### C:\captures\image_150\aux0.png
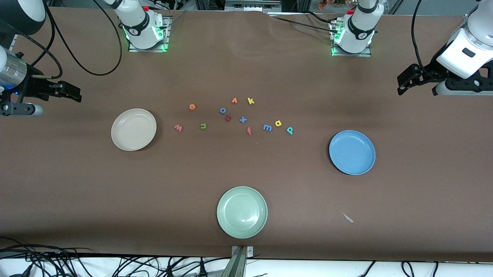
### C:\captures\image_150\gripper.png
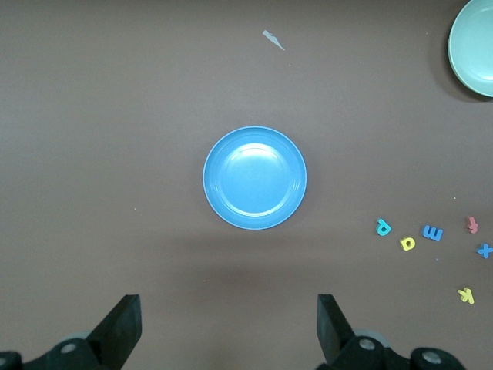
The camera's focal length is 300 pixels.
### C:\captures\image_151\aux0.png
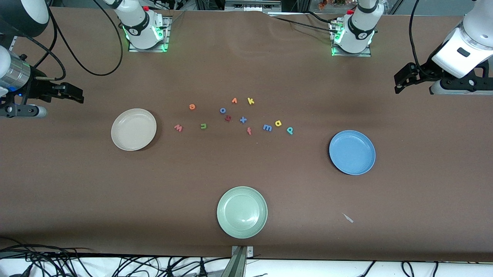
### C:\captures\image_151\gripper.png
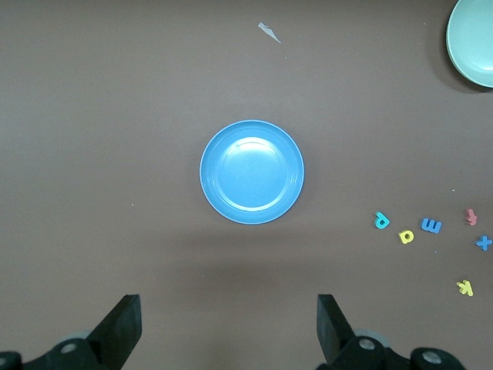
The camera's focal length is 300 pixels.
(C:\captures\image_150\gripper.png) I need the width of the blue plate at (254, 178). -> 197 mm.
